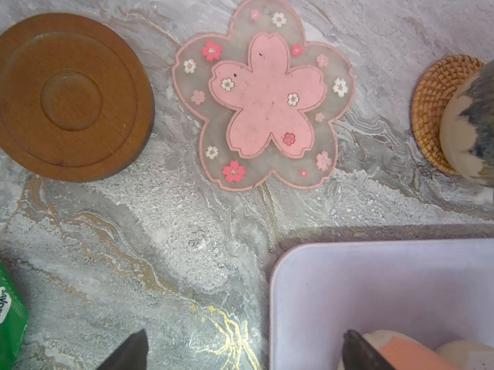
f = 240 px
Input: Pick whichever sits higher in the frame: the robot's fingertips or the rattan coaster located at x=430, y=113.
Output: The rattan coaster located at x=430, y=113
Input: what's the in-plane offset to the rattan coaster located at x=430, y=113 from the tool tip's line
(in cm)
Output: Right 17.5 centimetres, up 5.7 centimetres
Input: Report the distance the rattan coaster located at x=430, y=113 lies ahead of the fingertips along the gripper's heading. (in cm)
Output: Approximately 17.9 centimetres
